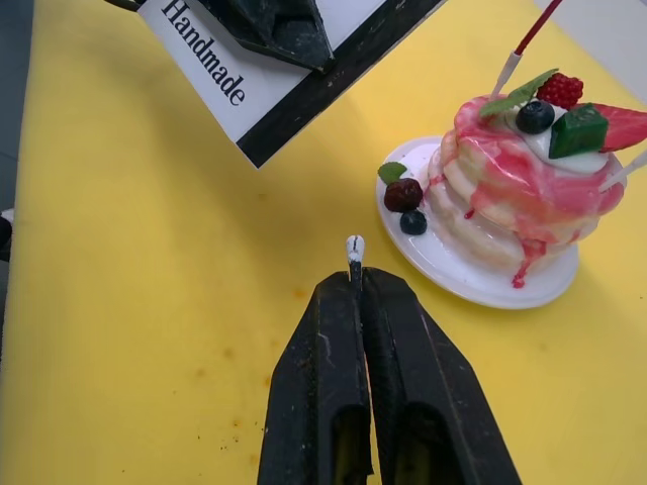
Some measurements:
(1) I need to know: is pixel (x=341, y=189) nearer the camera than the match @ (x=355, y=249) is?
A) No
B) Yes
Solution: A)
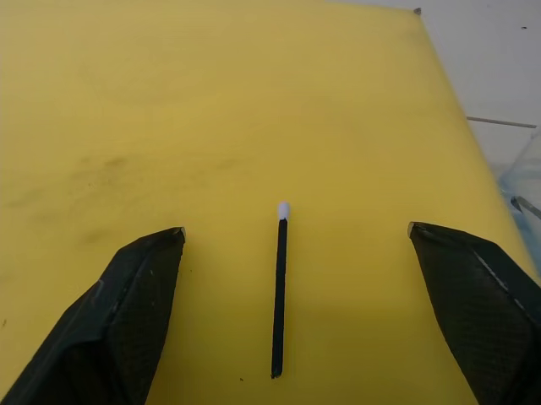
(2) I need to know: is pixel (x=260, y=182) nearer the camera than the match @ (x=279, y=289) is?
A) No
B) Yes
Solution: A)
